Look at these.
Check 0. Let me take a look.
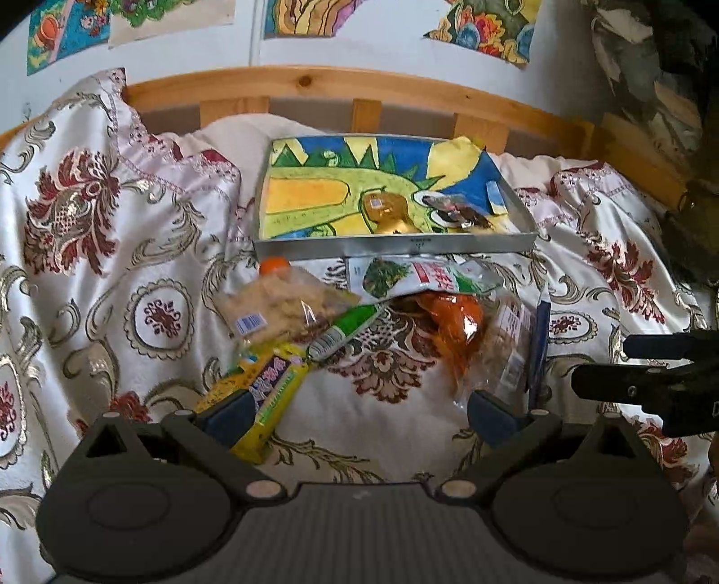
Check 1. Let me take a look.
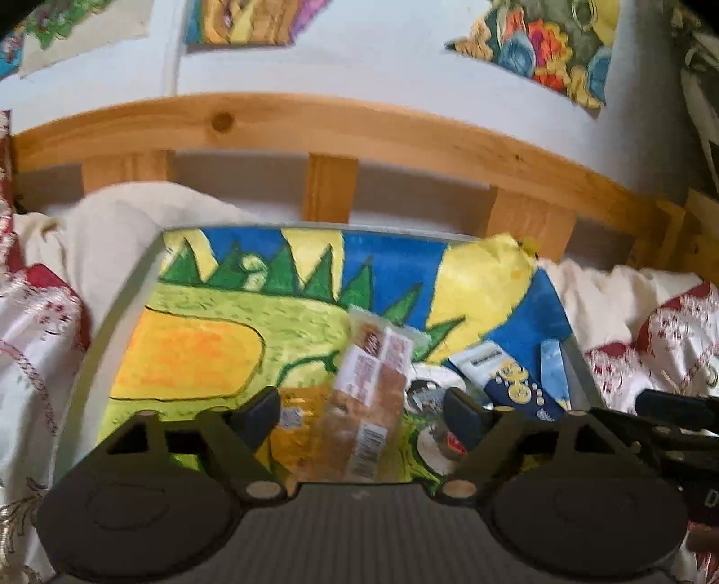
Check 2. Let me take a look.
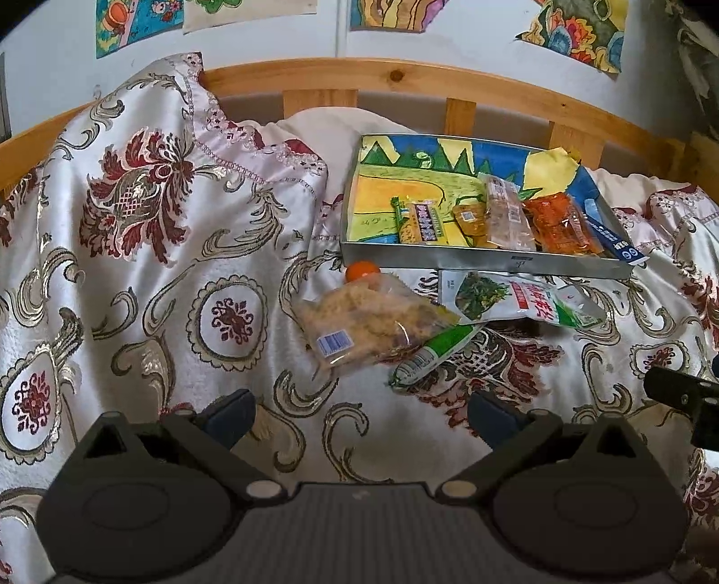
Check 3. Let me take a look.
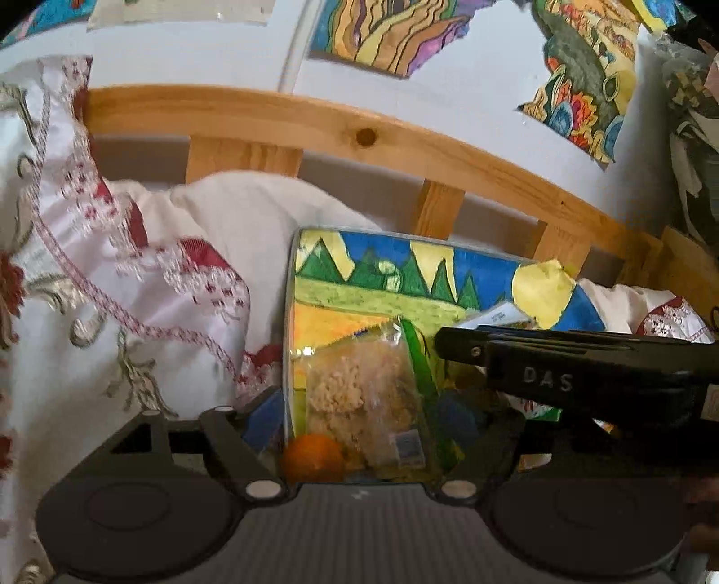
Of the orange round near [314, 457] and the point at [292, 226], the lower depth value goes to the orange round near [314, 457].
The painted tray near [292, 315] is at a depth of 25.7 cm.
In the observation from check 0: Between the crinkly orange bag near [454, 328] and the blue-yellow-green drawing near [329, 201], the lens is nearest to the crinkly orange bag.
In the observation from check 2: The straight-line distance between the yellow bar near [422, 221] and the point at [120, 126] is 36.6 cm.
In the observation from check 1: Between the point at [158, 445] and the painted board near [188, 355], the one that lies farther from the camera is the painted board near [188, 355].
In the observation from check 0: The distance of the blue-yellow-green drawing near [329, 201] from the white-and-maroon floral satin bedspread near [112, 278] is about 28.8 cm.
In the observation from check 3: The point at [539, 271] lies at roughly 38.2 cm from the camera.
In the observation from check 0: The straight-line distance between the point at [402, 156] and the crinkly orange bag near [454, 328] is 35.5 cm.
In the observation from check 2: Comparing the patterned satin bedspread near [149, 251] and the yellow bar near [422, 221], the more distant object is the yellow bar.
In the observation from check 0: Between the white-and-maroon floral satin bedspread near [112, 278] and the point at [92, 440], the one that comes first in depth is the point at [92, 440].
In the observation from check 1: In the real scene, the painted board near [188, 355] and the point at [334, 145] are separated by 21.0 cm, point to point.
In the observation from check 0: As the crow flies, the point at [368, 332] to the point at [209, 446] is 22.2 cm.
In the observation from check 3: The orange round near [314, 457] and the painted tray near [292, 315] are 13.4 cm apart.
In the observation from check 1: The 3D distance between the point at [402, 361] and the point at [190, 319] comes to 16.6 cm.
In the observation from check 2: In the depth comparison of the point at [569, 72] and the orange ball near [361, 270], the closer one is the orange ball near [361, 270].
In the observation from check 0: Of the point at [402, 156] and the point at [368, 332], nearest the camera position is the point at [368, 332].
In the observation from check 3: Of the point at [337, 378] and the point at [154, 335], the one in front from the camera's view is the point at [154, 335].
